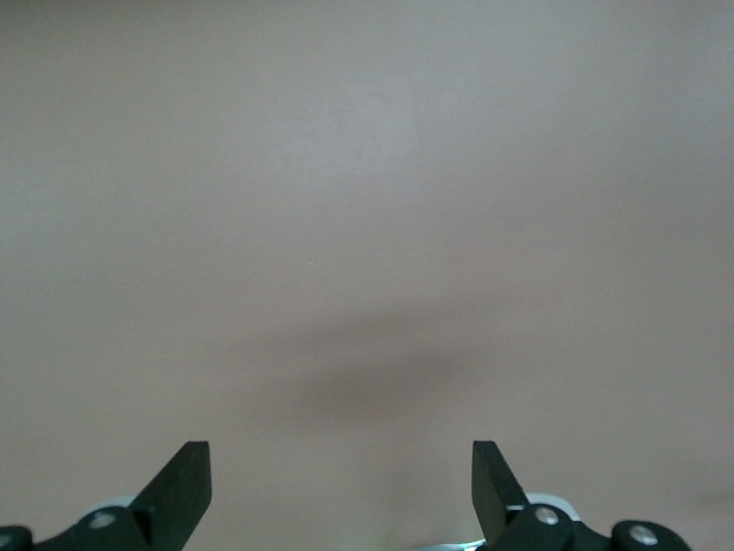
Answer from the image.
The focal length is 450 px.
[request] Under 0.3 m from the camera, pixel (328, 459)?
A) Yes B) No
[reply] B) No
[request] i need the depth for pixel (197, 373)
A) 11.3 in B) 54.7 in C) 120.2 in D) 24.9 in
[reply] D) 24.9 in
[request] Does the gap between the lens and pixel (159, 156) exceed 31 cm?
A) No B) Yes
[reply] B) Yes
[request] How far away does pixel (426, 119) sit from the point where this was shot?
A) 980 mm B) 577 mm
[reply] B) 577 mm
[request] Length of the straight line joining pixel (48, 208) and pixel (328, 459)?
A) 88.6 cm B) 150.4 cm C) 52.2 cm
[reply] C) 52.2 cm
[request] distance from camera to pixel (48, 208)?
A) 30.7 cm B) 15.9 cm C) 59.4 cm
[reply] C) 59.4 cm
